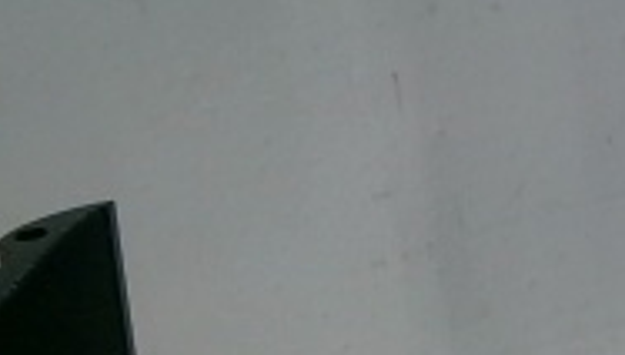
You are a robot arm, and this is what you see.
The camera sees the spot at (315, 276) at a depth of 11 inches.
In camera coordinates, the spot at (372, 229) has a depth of 11 inches.
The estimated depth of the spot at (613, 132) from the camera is 10 inches.
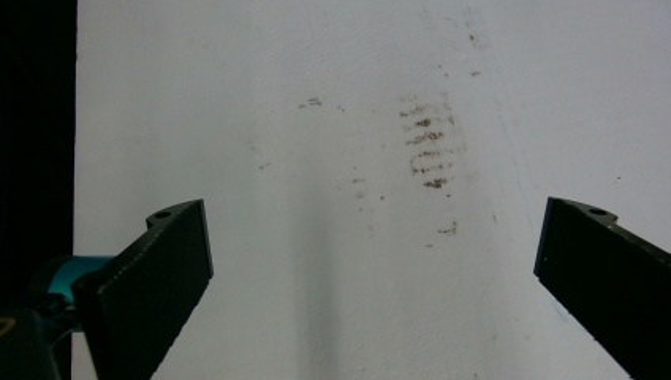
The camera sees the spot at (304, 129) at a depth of 10 inches.
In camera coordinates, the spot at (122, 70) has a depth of 10 inches.
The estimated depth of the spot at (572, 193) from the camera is 10 inches.
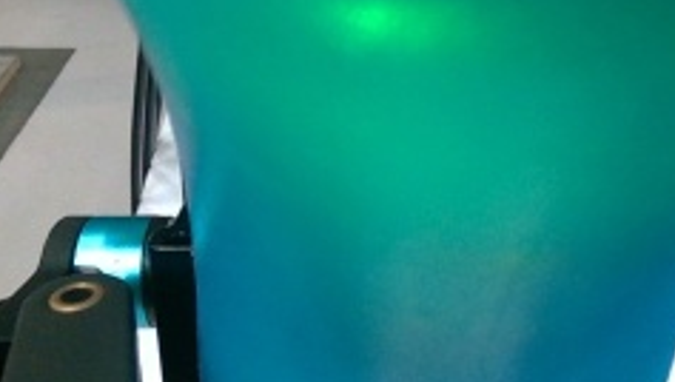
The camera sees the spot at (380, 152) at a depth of 2 inches.
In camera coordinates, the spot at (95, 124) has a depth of 55 inches.
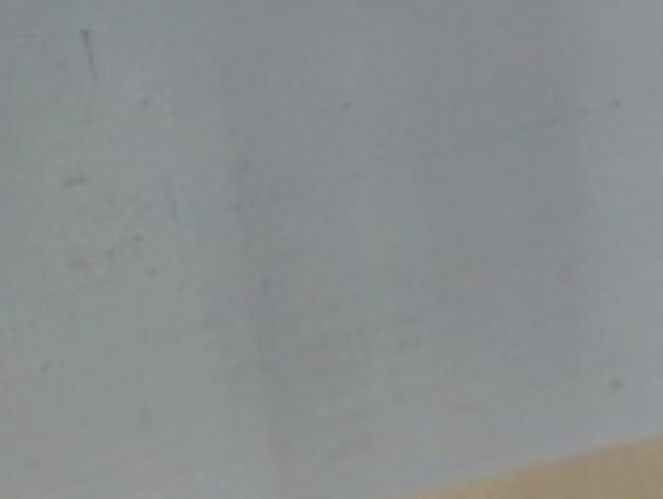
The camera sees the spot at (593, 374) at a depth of 14 inches.
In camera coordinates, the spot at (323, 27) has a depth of 11 inches.
